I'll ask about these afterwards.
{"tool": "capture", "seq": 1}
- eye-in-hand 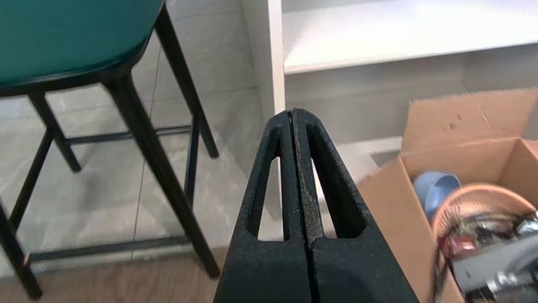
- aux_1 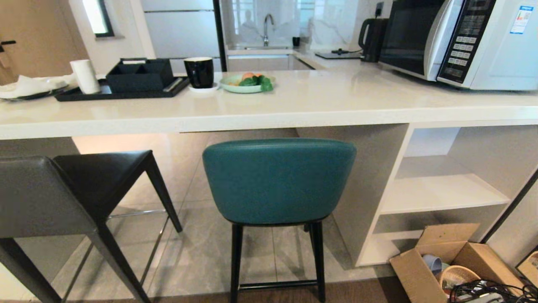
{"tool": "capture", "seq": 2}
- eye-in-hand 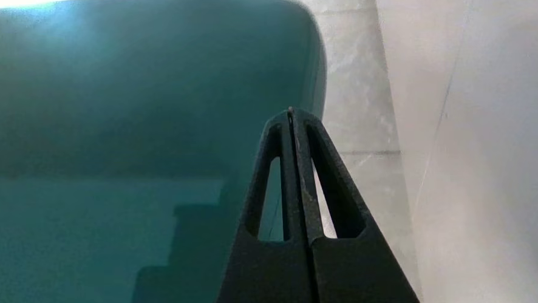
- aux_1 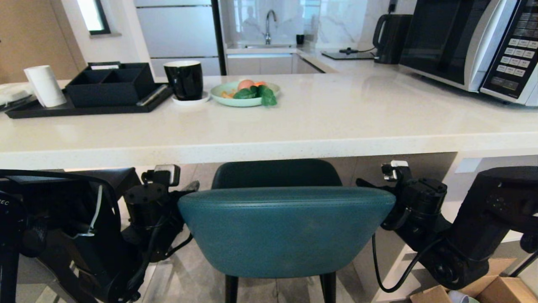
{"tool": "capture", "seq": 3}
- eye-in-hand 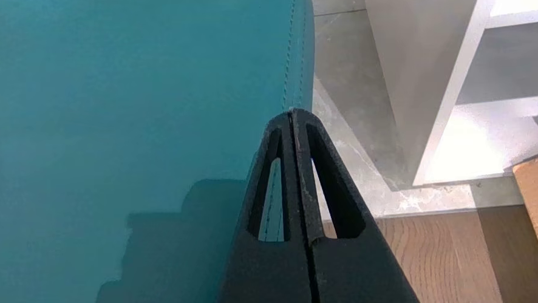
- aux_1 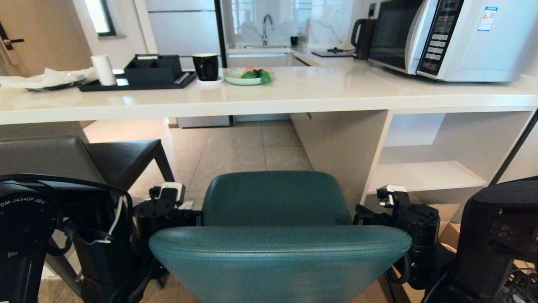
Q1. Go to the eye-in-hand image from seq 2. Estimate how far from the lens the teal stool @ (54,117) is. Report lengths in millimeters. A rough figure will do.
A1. 220

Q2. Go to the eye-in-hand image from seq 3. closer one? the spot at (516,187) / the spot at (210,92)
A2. spot at (210,92)

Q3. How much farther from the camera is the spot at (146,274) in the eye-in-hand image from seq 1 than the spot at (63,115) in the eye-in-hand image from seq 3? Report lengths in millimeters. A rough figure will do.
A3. 668

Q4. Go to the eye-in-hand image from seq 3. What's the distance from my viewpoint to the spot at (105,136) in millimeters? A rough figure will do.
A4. 198

